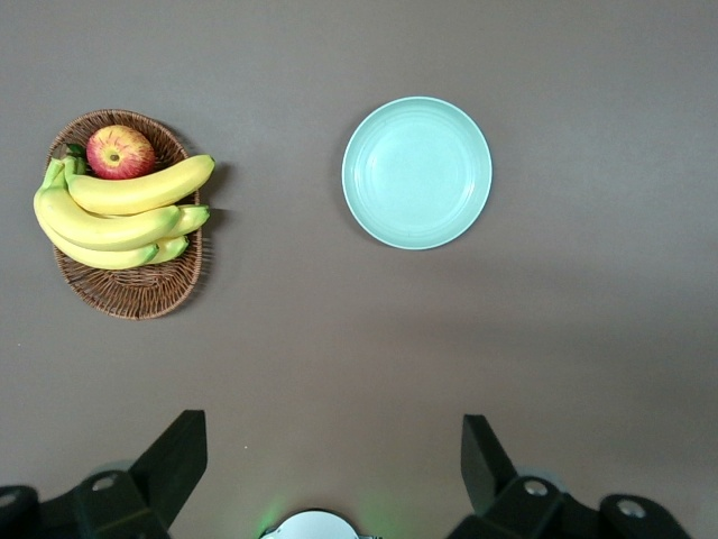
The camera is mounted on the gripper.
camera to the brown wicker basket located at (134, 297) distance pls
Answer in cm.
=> I'd estimate 61.6 centimeters.
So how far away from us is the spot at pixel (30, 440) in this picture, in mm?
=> Roughly 680 millimeters from the viewpoint.
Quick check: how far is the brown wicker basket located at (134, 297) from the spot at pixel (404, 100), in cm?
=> approx 46.1 centimeters
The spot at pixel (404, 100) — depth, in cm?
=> It's about 55.8 centimeters away.
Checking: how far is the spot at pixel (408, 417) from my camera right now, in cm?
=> That's 67.2 centimeters.
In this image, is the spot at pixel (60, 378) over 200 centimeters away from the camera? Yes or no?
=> No.
